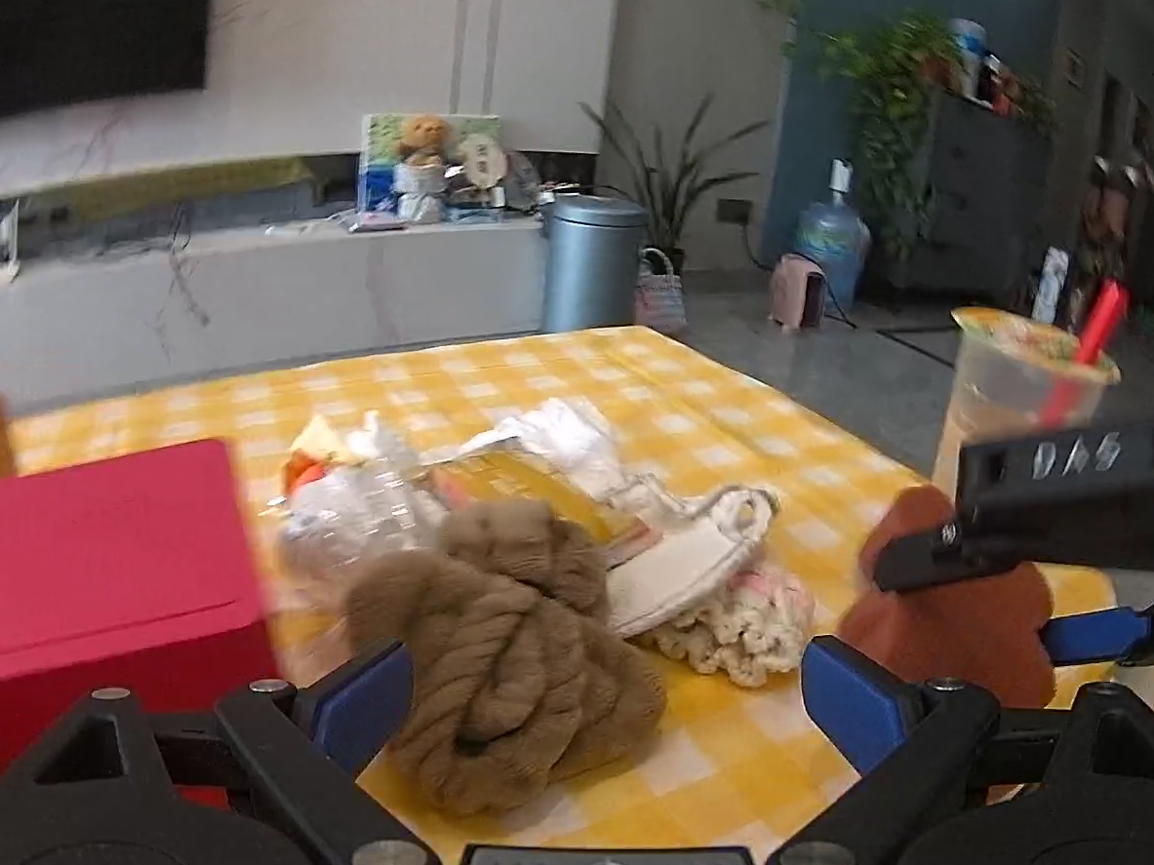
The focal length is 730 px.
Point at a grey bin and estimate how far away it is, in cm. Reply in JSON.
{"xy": [594, 235], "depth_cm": 162.0}
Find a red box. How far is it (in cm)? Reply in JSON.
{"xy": [101, 573], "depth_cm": 16.4}
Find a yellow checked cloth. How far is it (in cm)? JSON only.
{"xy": [736, 767], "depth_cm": 27.1}
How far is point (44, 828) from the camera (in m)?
0.053
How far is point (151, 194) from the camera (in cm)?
139.6
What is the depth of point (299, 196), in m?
1.610
